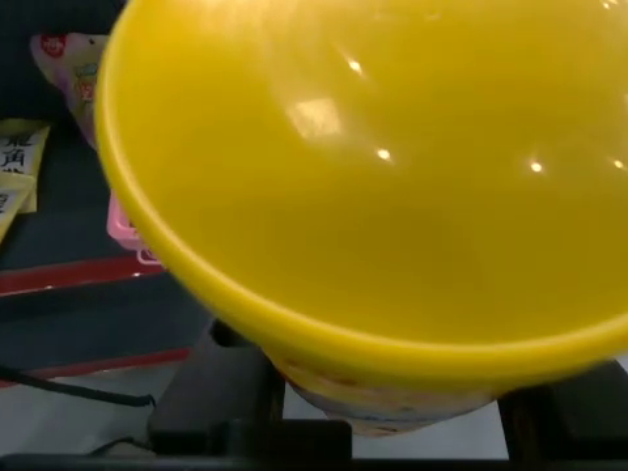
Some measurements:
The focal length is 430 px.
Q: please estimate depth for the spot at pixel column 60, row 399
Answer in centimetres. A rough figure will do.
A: 109cm
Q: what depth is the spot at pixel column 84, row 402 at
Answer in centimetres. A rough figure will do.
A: 108cm
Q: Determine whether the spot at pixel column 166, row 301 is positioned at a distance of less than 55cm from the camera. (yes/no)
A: No
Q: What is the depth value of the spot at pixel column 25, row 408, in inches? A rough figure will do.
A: 43in
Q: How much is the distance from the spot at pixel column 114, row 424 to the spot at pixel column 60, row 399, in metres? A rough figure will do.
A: 0.15m
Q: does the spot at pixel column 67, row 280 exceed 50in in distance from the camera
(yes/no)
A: No
